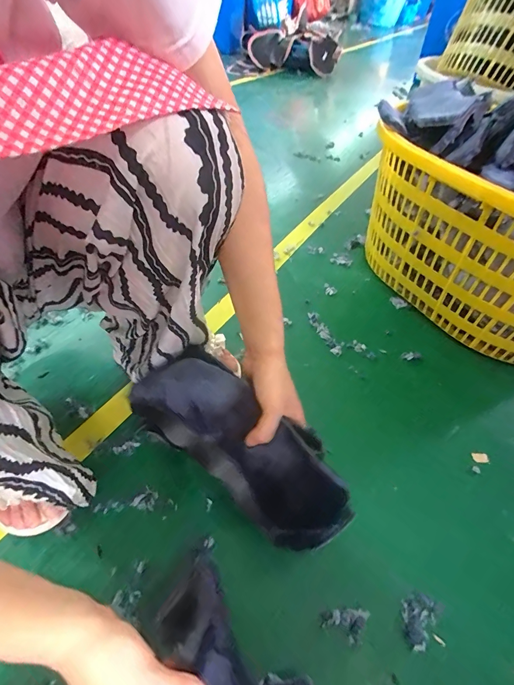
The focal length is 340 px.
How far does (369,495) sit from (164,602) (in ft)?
0.963

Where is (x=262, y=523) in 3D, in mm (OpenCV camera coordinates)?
(6, 190, 355)

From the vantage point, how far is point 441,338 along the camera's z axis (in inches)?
27.51

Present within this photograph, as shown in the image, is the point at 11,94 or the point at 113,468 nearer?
the point at 11,94

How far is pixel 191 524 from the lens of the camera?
442mm

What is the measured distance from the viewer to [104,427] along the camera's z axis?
1.690 feet

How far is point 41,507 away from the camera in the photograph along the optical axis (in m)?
0.419

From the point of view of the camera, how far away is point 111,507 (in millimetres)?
447

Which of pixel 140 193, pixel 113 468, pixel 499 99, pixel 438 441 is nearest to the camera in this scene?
pixel 140 193

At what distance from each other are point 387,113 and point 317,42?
201.3 centimetres

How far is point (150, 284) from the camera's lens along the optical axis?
301 millimetres

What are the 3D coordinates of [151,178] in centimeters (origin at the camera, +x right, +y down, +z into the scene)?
(-6.8, -10.6, 21.8)

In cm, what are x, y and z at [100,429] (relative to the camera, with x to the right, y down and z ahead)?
(-23.7, 13.2, 51.4)

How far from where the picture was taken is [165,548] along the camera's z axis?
42.0cm

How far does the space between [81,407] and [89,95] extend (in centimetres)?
45.2

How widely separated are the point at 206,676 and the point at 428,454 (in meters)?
0.408

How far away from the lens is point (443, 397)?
59.7cm

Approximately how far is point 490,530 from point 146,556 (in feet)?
1.493

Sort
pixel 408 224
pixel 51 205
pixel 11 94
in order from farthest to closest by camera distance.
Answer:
pixel 408 224
pixel 51 205
pixel 11 94

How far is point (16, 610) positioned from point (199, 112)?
0.360 metres

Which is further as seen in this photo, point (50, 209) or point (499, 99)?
point (499, 99)

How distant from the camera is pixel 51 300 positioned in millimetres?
422

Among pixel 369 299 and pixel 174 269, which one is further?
pixel 369 299
